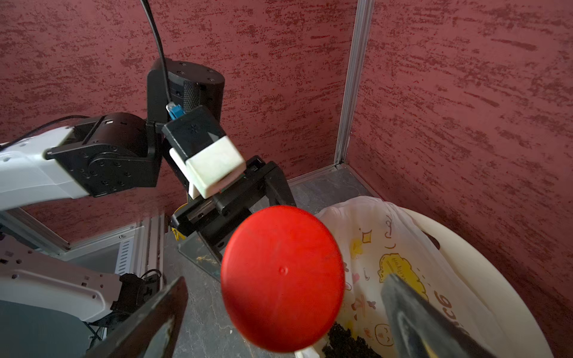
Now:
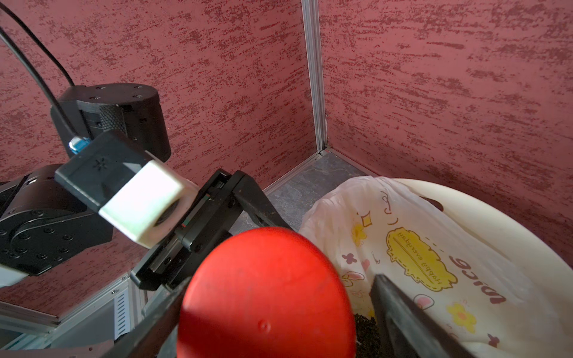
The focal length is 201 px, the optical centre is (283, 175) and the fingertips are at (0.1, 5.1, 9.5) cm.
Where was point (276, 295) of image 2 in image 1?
[295, 253]
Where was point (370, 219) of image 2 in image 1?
[370, 237]
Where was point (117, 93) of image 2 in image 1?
[196, 72]
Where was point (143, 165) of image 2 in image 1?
[220, 137]
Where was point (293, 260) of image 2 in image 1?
[311, 234]
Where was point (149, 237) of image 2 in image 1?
[210, 190]
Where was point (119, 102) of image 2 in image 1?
[199, 81]
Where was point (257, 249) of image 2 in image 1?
[287, 219]
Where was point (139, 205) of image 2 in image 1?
[212, 165]
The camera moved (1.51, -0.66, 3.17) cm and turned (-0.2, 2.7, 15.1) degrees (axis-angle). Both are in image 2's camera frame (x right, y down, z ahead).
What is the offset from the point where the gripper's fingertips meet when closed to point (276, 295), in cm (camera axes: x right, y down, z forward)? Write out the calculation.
Match in image 1: (295, 253)
Lens distortion: small
With the camera's turn undone = (295, 253) rotated by (0.2, -2.7, -15.1) degrees = (305, 247)
Disparity in y = 247 - 295 = -48 px
Pixels from centre = 247 - 175 = 72 px
Depth = (focal length * move down - pixels from centre * move ahead) / disparity = (201 * (-0.66) - 72 * 3.17) / (-48) = (-132.66 - 228.24) / (-48) = -360.9 / (-48) = 7.5 cm
Right of the camera: about -0.3 cm
Down from the camera: about 4.2 cm
From the fingertips = (right, down, depth) - fingertips = (-0.3, 4.2, 7.5) - (0.1, 5.1, 9.5) = (-0.4, -0.9, -2.0) cm
Would the fingertips close on that exact spot? maybe
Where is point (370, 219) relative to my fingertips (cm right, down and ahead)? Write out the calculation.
Match in image 1: (370, 237)
Lens distortion: small
With the camera's turn undone = (370, 237) rotated by (0.2, -2.7, -15.1) degrees = (372, 212)
Disparity in y = 212 - 219 = -7 px, too small to triangulate
Depth by eye: about 30.3 cm
Right of the camera: about 13.1 cm
Down from the camera: about 6.2 cm
From the fingertips = (right, down, depth) - fingertips = (13.1, 6.2, 30.3) - (0.1, 5.1, 9.5) = (13.0, 1.1, 20.8) cm
Would the fingertips close on that exact spot? no
